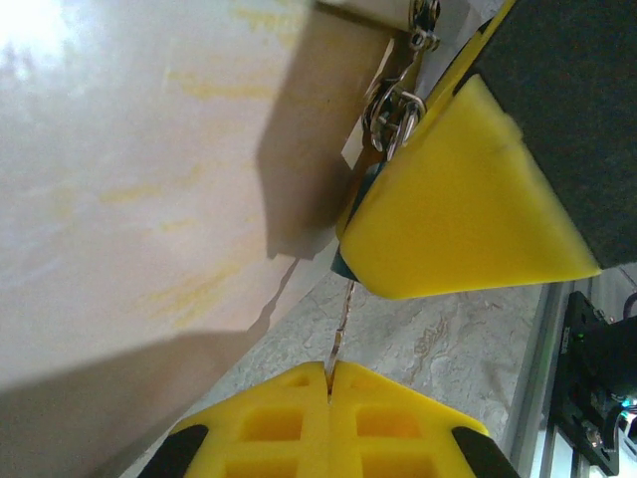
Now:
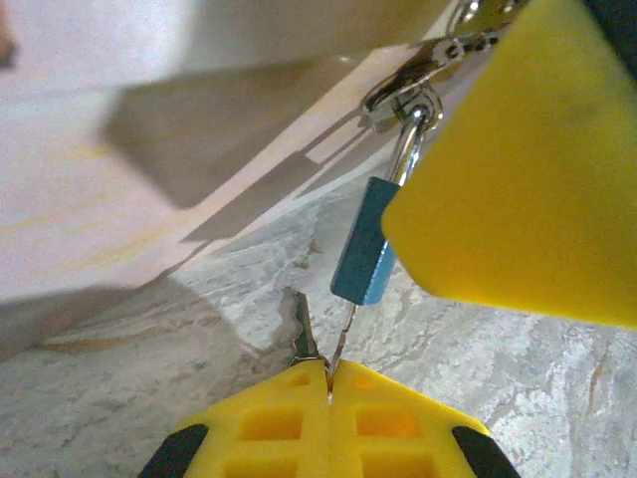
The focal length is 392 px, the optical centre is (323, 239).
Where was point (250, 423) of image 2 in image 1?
on the gripper
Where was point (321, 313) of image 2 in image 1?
hidden
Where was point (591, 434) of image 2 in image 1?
hidden
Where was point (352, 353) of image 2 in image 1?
hidden
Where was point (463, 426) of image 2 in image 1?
on the gripper
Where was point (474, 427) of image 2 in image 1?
on the gripper
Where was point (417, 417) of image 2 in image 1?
on the gripper
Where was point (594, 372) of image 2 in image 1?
hidden
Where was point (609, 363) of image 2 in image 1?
hidden
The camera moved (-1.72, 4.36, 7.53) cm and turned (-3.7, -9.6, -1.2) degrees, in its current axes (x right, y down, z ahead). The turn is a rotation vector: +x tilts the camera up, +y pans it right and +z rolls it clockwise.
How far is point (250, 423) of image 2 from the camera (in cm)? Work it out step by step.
Match in image 1: it moves with the camera, so can't triangulate
Estimated depth ≈ 7.0 cm
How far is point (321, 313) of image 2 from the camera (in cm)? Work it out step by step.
Match in image 1: hidden, so can't triangulate
Estimated depth ≈ 11.2 cm
